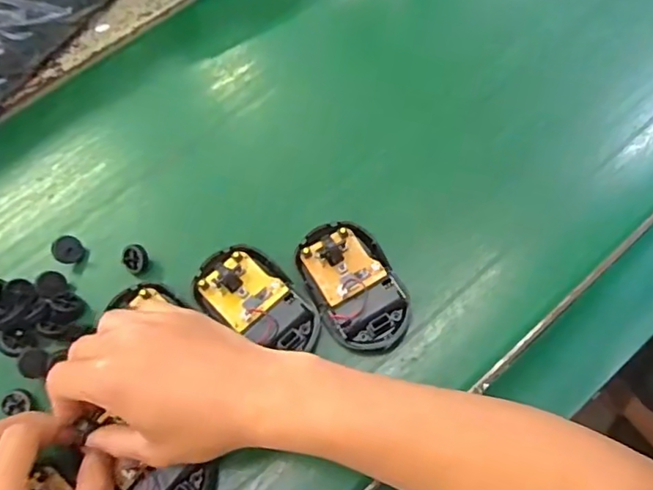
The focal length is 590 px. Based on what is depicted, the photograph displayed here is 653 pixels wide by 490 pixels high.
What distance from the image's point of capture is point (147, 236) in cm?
45.2

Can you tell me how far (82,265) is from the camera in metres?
0.44

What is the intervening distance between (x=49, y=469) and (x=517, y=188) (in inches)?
16.52

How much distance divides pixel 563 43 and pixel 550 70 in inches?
0.98

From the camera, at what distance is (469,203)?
0.53 metres

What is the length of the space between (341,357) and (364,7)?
1.026 ft

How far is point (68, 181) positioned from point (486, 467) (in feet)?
1.20

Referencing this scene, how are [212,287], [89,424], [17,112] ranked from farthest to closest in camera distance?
[17,112], [212,287], [89,424]

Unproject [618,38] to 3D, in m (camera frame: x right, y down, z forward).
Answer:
(0.251, -0.175, 0.493)

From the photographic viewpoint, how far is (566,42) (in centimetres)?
49.9

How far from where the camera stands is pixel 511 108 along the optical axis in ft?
1.69

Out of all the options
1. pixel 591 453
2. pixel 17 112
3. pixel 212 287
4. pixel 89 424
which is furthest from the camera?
pixel 17 112

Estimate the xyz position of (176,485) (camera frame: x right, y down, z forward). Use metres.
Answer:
(-0.090, 0.147, 0.361)

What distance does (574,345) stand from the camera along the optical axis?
375mm

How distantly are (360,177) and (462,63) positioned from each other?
0.13 metres

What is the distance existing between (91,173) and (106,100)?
0.07 m

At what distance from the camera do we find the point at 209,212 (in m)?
0.49

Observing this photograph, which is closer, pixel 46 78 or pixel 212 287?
pixel 212 287

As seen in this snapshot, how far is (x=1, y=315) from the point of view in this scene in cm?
41.1

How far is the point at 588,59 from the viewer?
1.620ft

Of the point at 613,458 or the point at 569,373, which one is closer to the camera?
the point at 613,458

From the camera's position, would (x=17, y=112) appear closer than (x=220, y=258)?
No

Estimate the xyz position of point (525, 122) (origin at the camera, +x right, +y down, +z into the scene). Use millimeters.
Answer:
(178, -107, 514)
